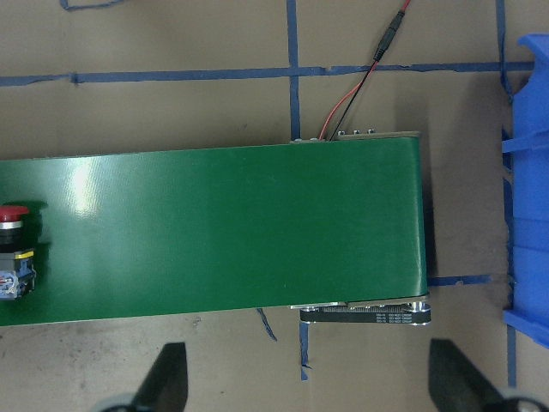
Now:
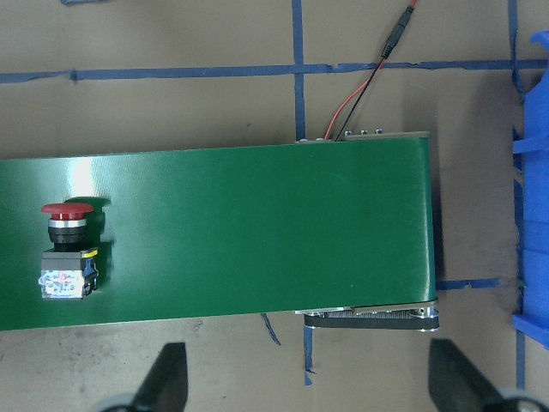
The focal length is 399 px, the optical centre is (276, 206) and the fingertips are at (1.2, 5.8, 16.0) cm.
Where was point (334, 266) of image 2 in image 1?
[327, 262]
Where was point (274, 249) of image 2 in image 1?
[269, 245]
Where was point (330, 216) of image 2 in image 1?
[324, 214]
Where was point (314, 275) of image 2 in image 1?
[308, 271]
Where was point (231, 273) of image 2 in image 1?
[227, 269]
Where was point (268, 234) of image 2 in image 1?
[262, 231]
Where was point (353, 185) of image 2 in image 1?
[346, 184]
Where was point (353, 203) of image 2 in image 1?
[346, 201]
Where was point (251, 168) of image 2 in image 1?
[247, 167]
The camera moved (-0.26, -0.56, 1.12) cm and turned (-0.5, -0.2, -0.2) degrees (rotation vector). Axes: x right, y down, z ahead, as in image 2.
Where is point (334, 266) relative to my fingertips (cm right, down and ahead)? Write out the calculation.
In image 1: (327, 262)
Lens distortion: small
Without the rotation = (327, 262) rotated by (0.5, 0.2, 0.2) degrees = (328, 259)
Shift in y = 259 - 266 = -7 px, too small to triangulate
Estimated depth ~ 36.3 cm
Right of the camera = (x - centre x) * depth / focal length = (334 - 276) * 36.3 / 399 = 5.3 cm
Down from the camera = (y - centre y) * depth / focal length = (266 - 206) * 36.3 / 399 = 5.5 cm
Offset = (right, down, depth) - fingertips = (5.3, 5.5, 36.3) - (1.2, 5.8, 16.0) = (4.1, -0.3, 20.3) cm
Between the fingers? no
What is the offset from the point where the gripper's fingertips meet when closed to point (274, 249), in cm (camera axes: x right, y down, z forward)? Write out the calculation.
In image 1: (269, 245)
Lens distortion: small
Without the rotation = (269, 245) rotated by (0.5, 0.2, 0.2) degrees = (270, 241)
Shift in y = 241 - 249 = -8 px, too small to triangulate
Estimated depth ~ 36.1 cm
Right of the camera = (x - centre x) * depth / focal length = (274 - 276) * 36.1 / 399 = -0.2 cm
Down from the camera = (y - centre y) * depth / focal length = (249 - 206) * 36.1 / 399 = 3.9 cm
Offset = (right, down, depth) - fingertips = (-0.2, 3.9, 36.1) - (1.2, 5.8, 16.0) = (-1.4, -1.9, 20.1) cm
Between the fingers? no
